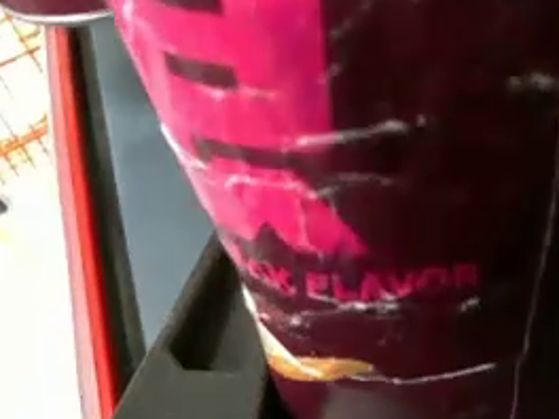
Q: What depth would a depth sensor at the camera report for point x=94, y=53? Use centimeters. No need to be exact. Digits only.
A: 25
Q: Find the depth of point x=168, y=290. Use centimeters. No need to be exact. Digits only.
A: 20
Q: Find out if point x=157, y=250 is farther than 36 cm from the camera
A: No.
Q: How far back from the lens is point x=115, y=259? Use centimeters. No need to be exact. Digits only.
A: 20
Q: how far away is point x=115, y=83 from the camera in this shot
Use centimeters. No need to be exact. Digits only.
A: 24
Q: What's the length of the vector from point x=94, y=53 to point x=92, y=180? Use centimeters. No need to be exact. Digits only.
A: 6
